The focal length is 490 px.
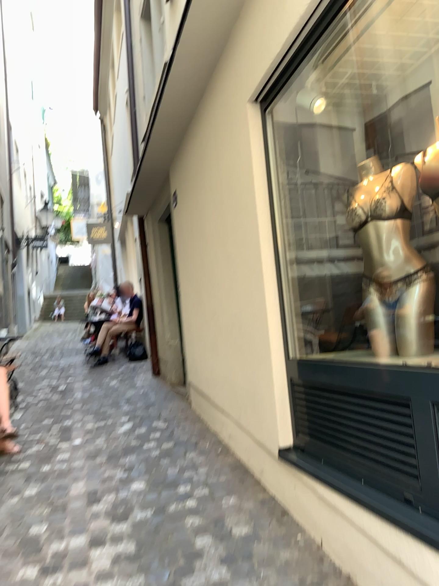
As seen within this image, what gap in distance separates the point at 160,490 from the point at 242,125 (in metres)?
2.22

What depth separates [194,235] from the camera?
161 inches

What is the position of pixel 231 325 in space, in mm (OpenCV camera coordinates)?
(70, 225, 3266)

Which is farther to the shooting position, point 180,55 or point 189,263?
point 189,263

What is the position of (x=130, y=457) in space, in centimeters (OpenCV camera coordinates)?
(-66, 122, 359)

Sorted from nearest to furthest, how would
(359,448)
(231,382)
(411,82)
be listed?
1. (359,448)
2. (411,82)
3. (231,382)

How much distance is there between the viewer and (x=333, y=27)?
2070mm

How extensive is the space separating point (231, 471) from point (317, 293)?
1.31 m

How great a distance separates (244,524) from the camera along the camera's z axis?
245 cm

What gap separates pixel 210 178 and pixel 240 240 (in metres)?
0.78

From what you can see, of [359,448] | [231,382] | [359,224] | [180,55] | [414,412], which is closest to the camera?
[414,412]

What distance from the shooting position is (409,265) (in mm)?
2217

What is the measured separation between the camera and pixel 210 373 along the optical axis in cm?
390

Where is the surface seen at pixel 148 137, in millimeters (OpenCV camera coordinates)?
(-631, -1351, 4301)

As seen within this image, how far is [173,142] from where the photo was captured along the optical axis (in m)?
4.38

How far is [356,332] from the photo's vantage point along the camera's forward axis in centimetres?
284

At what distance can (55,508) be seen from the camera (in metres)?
2.85

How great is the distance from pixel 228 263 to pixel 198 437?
157 centimetres

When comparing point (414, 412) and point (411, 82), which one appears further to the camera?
point (411, 82)

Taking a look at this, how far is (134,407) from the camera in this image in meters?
4.96

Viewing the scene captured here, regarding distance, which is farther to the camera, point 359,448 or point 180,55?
point 180,55

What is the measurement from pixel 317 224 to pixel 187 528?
1.77 m

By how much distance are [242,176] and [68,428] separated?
2.87 meters
